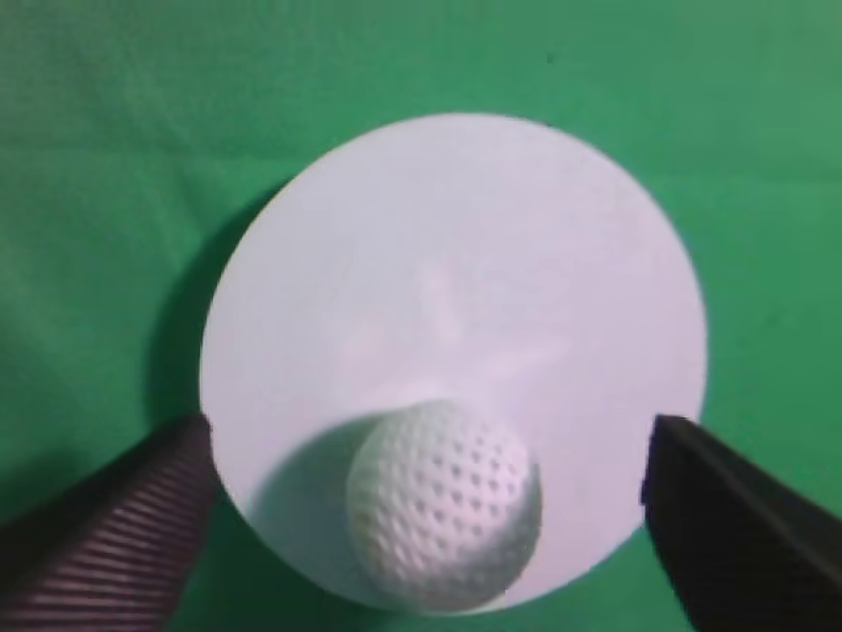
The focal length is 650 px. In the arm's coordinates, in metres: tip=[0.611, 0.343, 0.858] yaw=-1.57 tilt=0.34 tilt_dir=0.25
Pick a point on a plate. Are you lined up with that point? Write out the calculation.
Plate: at (454, 263)
Spot straight below the gripper: (434, 462)
Offset right in the image ≈ 0.002 m
Offset up in the image ≈ 0.038 m
Image right, in the arm's axes = (cos(yaw), sin(yaw)) = (cos(-1.57), sin(-1.57)) = (0.001, -1.000)
Image up, in the arm's axes = (-sin(yaw), cos(yaw)) = (1.000, 0.001)
Move = offset right · image right + offset up · image up = 0.002 · (0.001, -1.000) + 0.038 · (1.000, 0.001) = (0.038, -0.002) m
Goal = tip + move = (0.611, 0.343) + (0.038, -0.002) = (0.649, 0.341) m
Length of the move = √(0.038² + (-0.002)²) = 0.038 m
Lined up (within 0.02 m)? 0.038 ≥ 0.02, so no
